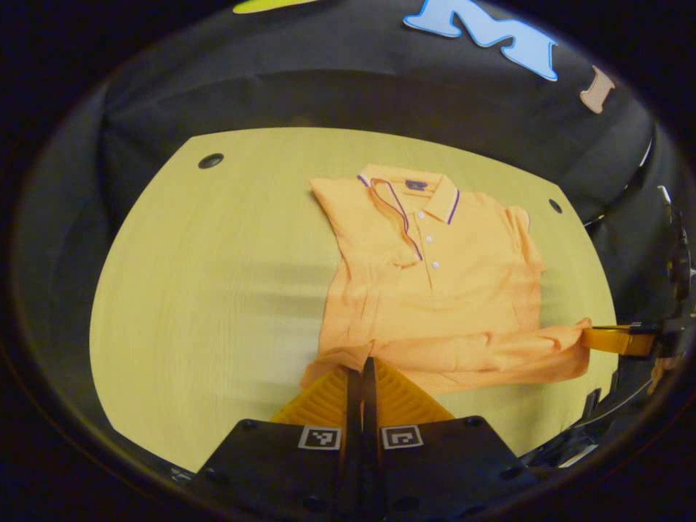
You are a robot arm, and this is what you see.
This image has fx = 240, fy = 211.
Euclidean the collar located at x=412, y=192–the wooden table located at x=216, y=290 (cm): 37.5
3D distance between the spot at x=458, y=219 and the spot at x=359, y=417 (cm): 39.5
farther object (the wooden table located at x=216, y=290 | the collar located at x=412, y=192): collar
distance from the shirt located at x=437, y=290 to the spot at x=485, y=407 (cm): 21.0
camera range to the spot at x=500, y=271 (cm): 33.0
